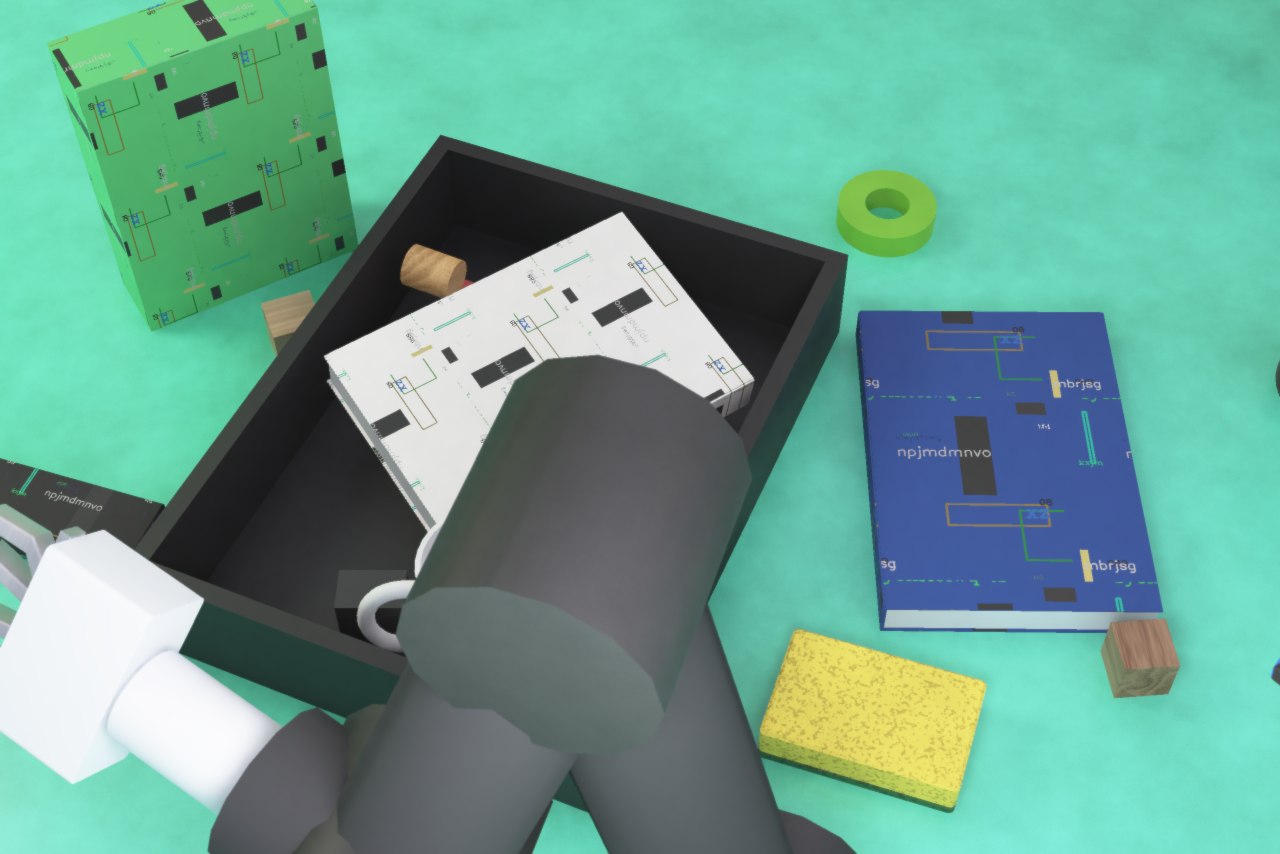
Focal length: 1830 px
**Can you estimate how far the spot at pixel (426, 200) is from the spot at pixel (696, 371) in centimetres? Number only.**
24.3

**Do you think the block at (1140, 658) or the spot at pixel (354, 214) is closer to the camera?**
block at (1140, 658)

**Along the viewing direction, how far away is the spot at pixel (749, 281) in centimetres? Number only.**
123.8

